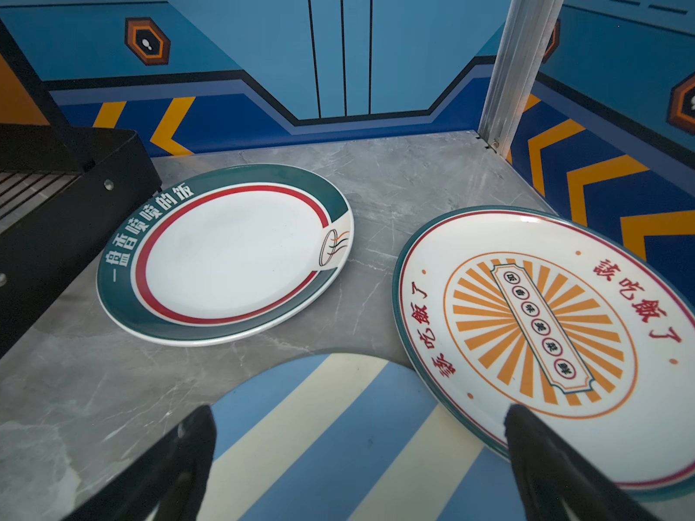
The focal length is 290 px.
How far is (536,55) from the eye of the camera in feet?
1.17

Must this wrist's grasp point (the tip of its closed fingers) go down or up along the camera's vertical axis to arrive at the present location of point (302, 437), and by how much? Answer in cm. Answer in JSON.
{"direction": "down", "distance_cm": 4.4}

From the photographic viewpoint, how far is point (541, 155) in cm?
38.0

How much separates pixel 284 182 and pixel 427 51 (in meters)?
0.26

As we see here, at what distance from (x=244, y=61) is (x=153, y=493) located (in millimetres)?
412

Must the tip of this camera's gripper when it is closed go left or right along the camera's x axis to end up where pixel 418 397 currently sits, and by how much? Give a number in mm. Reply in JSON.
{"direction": "right", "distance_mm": 39}

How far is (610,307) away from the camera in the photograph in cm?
20.6

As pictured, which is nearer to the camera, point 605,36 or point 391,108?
point 605,36

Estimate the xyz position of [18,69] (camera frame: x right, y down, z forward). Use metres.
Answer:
(-0.222, -0.121, 0.204)

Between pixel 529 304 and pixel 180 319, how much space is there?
0.25 metres

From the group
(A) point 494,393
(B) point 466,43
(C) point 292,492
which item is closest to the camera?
(C) point 292,492

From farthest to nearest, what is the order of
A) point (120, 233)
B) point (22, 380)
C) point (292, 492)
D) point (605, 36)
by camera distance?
point (605, 36)
point (120, 233)
point (22, 380)
point (292, 492)

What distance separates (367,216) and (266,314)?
0.14m

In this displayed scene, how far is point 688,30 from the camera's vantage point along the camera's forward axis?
0.21 m

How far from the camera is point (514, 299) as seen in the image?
217mm

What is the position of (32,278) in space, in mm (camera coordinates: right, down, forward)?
(-221, 12, 216)

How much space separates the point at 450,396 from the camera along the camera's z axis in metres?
0.16

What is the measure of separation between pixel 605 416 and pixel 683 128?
9.23 inches

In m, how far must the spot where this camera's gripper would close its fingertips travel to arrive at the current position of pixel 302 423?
0.09

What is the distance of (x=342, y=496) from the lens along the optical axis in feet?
0.49

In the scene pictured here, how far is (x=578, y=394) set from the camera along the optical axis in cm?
17.1

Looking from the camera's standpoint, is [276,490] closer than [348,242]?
Yes

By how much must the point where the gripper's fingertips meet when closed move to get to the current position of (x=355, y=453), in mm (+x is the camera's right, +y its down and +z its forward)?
(2, 49, 64)

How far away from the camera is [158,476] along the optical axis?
73mm

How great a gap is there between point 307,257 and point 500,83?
14.77 inches

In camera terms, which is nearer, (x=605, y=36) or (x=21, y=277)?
(x=21, y=277)

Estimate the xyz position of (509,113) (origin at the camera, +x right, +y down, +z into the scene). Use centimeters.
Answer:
(23.7, -20.2, 41.1)
